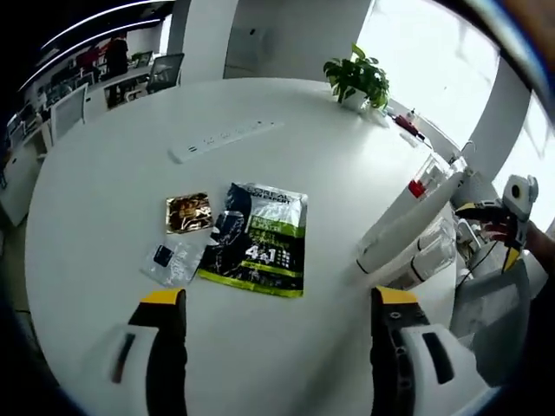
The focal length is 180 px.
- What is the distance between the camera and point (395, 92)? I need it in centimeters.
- Roughly 158.8 centimeters.
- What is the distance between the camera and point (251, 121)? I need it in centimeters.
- Roughly 43.2 centimeters.
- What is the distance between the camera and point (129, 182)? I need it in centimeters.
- Roughly 22.8 centimeters.
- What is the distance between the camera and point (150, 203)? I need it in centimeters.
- Roughly 21.5 centimeters.
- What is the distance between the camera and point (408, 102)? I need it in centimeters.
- Roughly 155.4 centimeters.
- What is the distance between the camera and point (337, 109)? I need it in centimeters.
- Roughly 72.9 centimeters.
